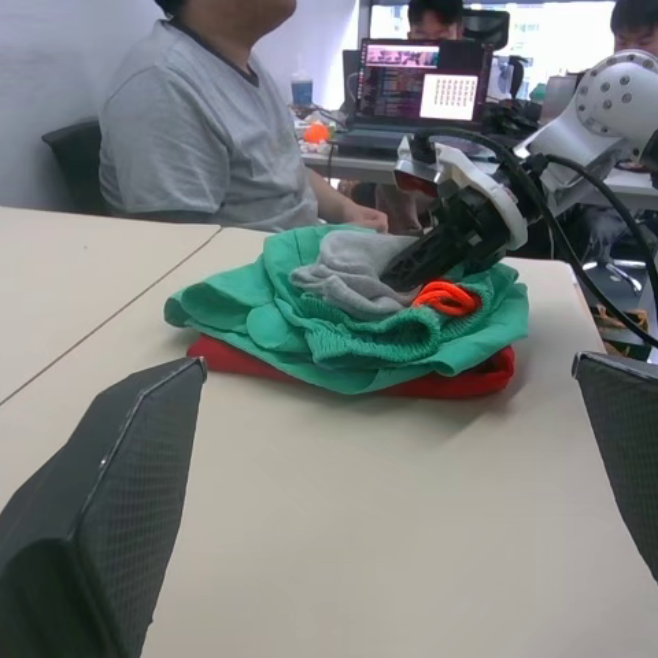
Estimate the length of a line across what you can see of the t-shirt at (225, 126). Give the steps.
True span ≈ 29.9 cm
Edges: (102, 114), (294, 133)
Span in pixels = √((294 − 102)² + (133 − 114)²) = 193 px
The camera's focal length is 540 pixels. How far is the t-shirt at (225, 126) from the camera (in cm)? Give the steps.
Distance = focal length × true span / span in pixels = 540 × 29.9 / 193 = 83.7 cm
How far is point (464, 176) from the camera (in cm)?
39.2
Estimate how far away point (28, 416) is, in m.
0.321
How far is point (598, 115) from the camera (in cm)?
37.5
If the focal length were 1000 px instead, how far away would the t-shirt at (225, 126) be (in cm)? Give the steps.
Distance = focal length × true span / span in pixels = 1000 × 29.9 / 193 = 154.9 cm
